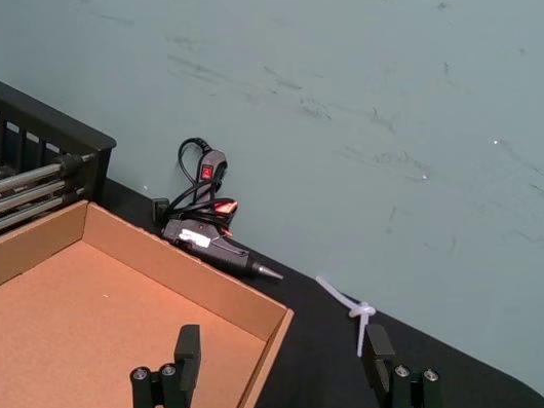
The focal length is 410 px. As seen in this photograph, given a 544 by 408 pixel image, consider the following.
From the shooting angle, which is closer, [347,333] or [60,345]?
[60,345]

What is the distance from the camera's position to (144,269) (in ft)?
1.14

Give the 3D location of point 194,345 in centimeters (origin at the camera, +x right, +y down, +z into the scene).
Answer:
(-3.2, 5.8, 16.3)

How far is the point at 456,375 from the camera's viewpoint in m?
0.38

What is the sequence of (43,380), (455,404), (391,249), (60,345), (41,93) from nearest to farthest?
(43,380) < (60,345) < (455,404) < (391,249) < (41,93)

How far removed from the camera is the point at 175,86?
0.41 m

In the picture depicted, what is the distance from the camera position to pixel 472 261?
1.245 feet

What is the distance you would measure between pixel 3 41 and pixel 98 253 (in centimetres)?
29.6

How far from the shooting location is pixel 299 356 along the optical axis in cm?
33.1

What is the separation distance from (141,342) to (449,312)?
0.30 m

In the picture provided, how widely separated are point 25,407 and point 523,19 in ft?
1.39

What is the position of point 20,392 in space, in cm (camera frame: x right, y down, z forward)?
(-14.5, 10.8, 22.7)

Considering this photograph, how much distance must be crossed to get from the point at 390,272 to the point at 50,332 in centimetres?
30.4

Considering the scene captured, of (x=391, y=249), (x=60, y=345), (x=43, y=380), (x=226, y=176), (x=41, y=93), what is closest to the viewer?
(x=43, y=380)

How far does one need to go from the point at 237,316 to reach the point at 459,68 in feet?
0.89

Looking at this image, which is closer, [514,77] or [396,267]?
[514,77]

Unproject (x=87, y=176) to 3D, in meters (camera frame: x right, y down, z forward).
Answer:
(-0.156, -0.023, 0.341)

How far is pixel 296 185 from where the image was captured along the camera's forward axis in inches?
15.98

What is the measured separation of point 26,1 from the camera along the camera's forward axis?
43.4cm

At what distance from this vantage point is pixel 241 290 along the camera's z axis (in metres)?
0.32

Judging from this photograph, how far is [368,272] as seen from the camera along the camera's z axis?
1.362 feet

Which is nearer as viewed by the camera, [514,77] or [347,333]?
[514,77]

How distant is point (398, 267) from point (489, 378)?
0.14 metres
